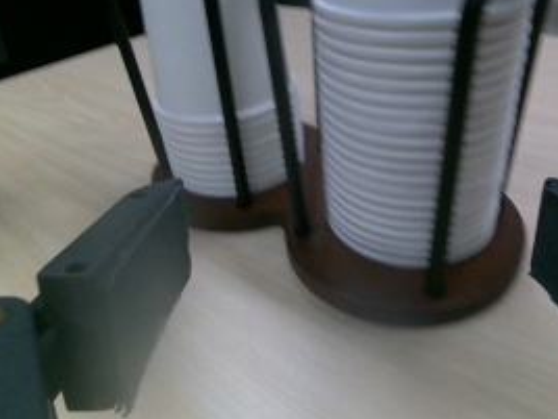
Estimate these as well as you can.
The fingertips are 77 millimeters off the table.
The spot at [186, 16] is 101 millimeters above the table.
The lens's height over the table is 143 millimeters.
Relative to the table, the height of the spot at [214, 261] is 0 millimeters.
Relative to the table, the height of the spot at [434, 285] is 18 millimeters.
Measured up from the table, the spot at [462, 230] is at 28 millimeters.
